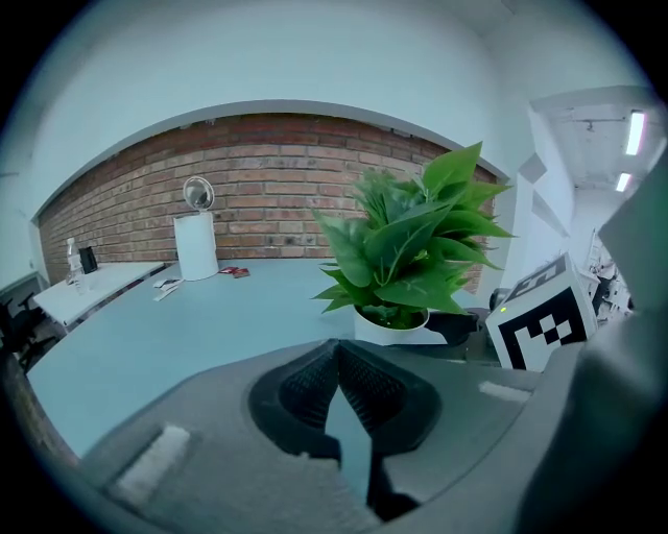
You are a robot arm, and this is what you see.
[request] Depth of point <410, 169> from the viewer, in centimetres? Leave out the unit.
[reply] 69.7
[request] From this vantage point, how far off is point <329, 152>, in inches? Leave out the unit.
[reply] 24.1
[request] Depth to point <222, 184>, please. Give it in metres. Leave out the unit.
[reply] 0.564
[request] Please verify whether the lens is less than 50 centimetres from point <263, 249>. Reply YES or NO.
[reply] NO
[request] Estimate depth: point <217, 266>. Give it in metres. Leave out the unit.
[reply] 0.508
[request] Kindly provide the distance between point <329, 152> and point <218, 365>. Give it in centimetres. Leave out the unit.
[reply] 79.4
